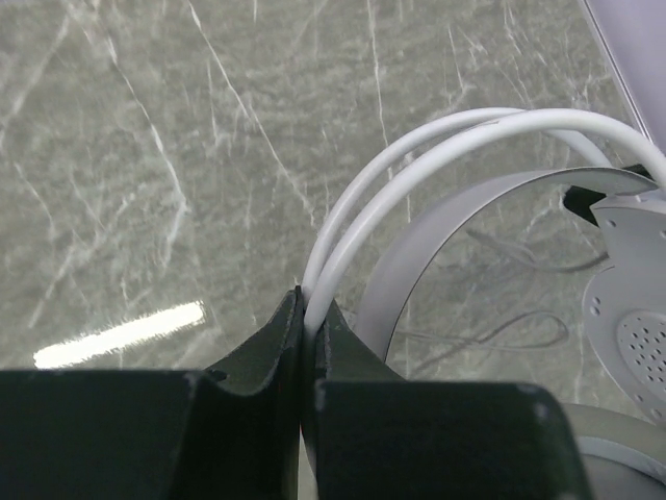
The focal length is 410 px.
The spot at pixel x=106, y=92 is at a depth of 426 millimetres.
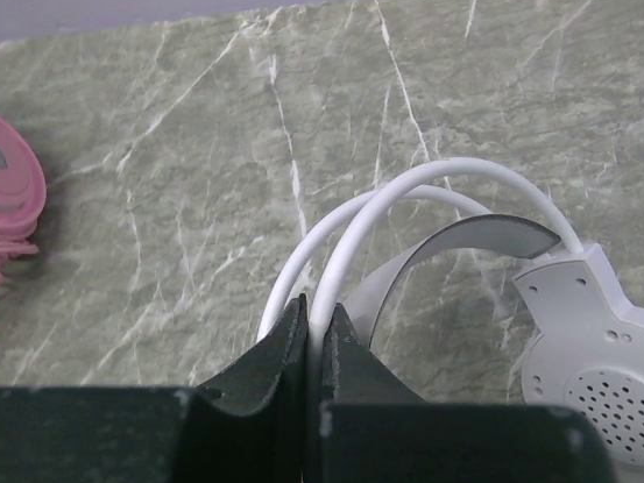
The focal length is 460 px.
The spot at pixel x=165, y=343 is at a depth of 308 millimetres.
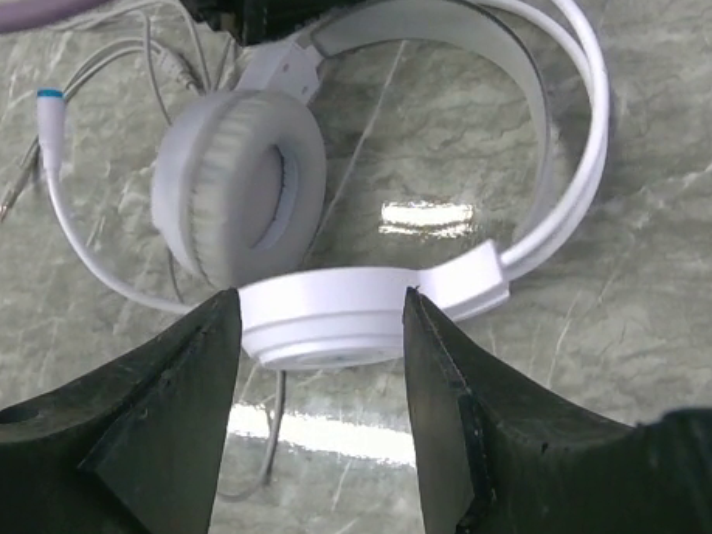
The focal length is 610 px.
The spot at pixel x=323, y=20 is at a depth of 321 millimetres.
